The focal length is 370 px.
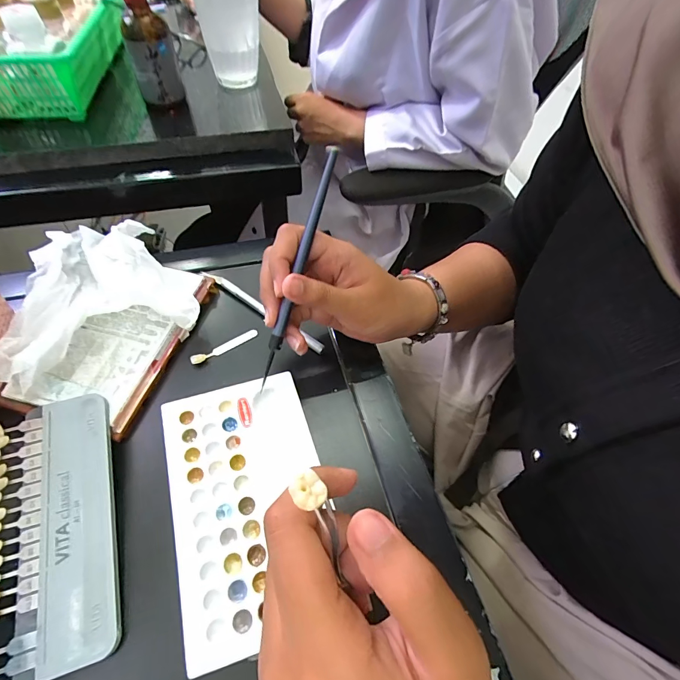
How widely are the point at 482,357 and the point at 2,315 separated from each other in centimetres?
42.4

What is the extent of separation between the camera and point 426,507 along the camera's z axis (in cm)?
23.7

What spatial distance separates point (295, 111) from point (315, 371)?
507 millimetres

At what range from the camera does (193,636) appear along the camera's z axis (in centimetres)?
18.1

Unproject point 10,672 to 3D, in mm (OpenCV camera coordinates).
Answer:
(-162, 163, 172)

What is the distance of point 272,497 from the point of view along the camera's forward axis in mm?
225

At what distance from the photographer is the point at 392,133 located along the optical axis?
54.4cm

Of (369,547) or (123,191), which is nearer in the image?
(369,547)

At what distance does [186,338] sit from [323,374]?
11.6 centimetres

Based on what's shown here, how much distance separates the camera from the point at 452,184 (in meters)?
0.573

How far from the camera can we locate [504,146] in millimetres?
519

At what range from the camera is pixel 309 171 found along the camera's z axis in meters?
0.718

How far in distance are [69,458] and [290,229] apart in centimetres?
19.7

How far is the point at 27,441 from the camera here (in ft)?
0.735

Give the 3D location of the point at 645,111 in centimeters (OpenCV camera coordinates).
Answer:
(13.6, -10.2, 17.4)

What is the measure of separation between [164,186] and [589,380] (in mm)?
366

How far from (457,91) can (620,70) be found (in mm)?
332

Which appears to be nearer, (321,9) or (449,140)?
(449,140)

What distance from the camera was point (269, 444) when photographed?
24.5 cm

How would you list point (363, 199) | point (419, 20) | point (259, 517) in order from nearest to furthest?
point (259, 517) < point (419, 20) < point (363, 199)

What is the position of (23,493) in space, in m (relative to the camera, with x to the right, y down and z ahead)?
(-0.189, 0.092, 0.210)

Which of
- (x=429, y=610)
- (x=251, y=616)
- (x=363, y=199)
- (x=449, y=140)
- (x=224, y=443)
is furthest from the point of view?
(x=363, y=199)

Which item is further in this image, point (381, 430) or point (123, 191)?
point (123, 191)
